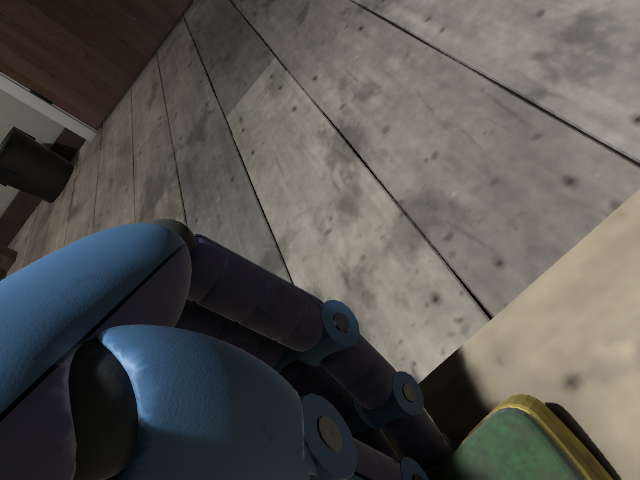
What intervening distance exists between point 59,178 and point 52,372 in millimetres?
2406

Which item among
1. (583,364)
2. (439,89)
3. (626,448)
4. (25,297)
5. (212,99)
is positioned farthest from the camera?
(212,99)

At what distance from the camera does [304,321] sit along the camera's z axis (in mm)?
151

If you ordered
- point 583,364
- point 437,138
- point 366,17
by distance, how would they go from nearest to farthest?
1. point 583,364
2. point 437,138
3. point 366,17

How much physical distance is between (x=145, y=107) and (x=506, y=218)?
1.628m

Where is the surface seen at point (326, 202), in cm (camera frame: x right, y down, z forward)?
(1.0, -5.6, 78.1)

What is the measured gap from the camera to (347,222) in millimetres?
722

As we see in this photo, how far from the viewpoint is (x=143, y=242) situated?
4.49 inches

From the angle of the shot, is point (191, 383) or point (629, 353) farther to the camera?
point (629, 353)

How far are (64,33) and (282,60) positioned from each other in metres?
1.345

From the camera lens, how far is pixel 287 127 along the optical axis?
98.9cm

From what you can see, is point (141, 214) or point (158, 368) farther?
point (141, 214)

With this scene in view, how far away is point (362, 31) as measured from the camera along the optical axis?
3.130 feet

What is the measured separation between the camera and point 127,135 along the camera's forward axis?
1868 millimetres

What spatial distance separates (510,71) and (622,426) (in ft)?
1.808

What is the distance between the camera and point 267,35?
4.291 feet

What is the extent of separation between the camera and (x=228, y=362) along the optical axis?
0.096 m

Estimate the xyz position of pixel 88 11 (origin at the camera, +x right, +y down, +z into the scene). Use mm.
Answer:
(-900, -889, 2035)

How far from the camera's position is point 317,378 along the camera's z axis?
0.578 ft

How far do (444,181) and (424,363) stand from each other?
22.2cm

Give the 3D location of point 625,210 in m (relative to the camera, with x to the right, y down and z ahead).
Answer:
(0.116, -0.011, 0.198)

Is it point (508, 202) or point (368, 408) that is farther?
point (508, 202)

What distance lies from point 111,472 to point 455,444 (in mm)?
154
